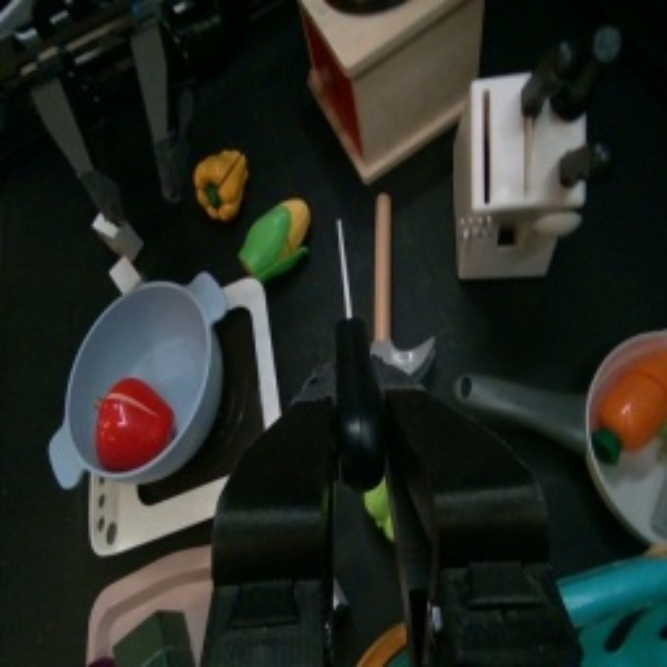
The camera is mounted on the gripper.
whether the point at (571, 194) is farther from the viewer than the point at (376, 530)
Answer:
no
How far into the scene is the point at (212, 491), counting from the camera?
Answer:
around 33.3 cm
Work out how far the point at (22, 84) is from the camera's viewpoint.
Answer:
around 24.8 cm
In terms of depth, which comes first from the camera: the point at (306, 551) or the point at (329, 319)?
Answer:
the point at (306, 551)
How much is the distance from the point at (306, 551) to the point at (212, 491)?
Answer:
around 29.6 cm
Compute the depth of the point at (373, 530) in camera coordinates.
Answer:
around 31.2 cm
